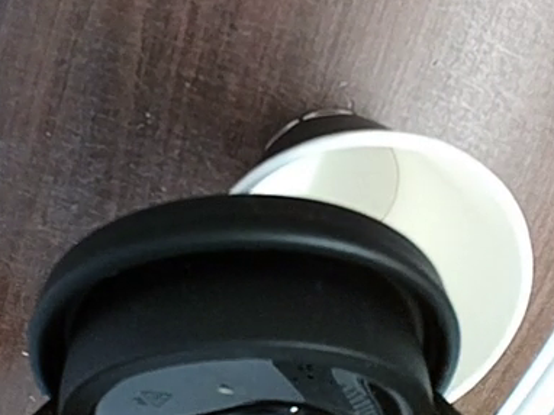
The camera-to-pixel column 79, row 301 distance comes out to 3.2 inches.
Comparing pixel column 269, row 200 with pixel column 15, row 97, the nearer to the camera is pixel column 269, row 200.
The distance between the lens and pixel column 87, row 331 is 3.0 inches.
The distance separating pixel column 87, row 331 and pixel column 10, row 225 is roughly 7.6 inches.
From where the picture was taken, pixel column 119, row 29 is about 7.8 inches away.
